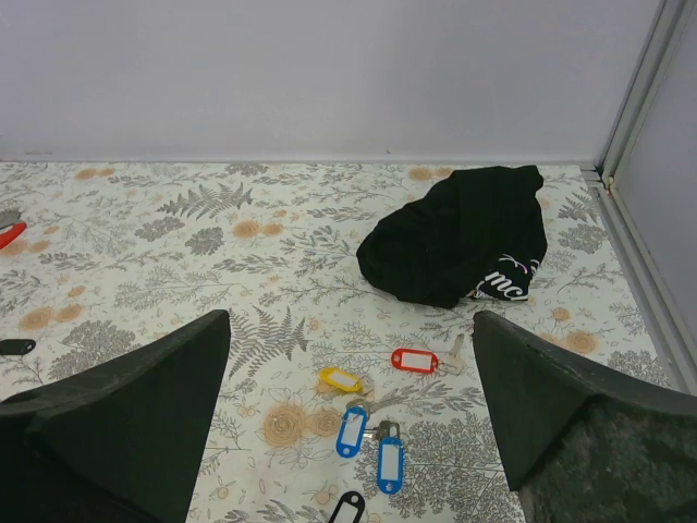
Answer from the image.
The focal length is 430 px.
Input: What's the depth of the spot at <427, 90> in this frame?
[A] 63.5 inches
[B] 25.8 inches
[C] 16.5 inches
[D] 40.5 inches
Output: B
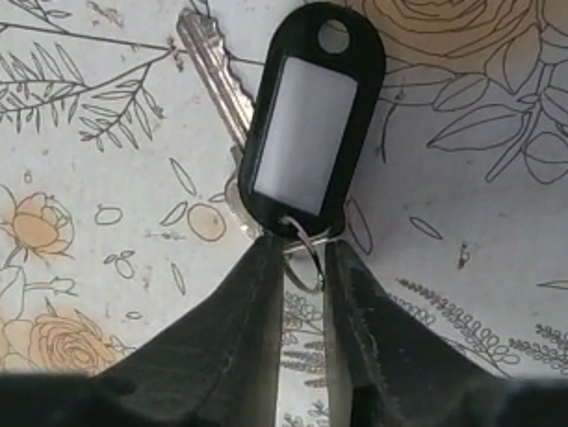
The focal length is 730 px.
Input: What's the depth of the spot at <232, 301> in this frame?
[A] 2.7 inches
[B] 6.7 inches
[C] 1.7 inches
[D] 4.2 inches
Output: D
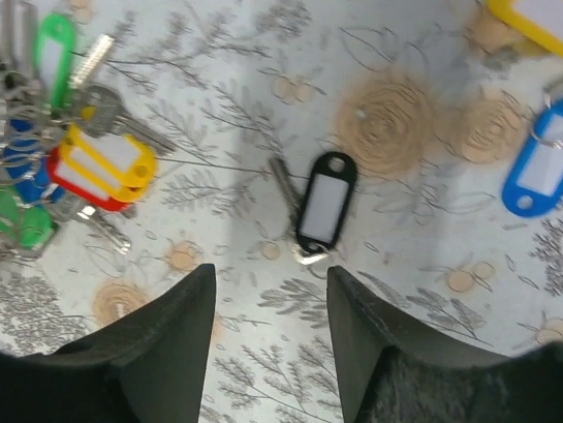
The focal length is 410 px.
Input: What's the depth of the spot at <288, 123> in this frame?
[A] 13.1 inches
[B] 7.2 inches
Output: B
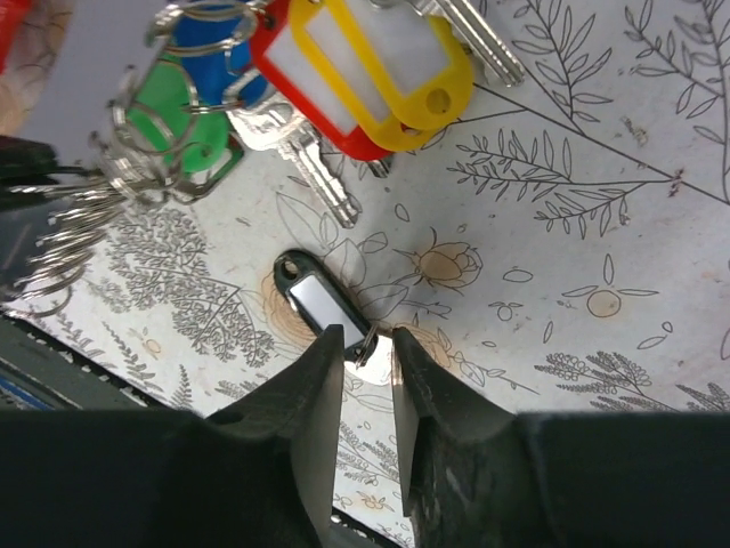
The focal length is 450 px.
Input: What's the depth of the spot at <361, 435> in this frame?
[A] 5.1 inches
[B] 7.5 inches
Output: B
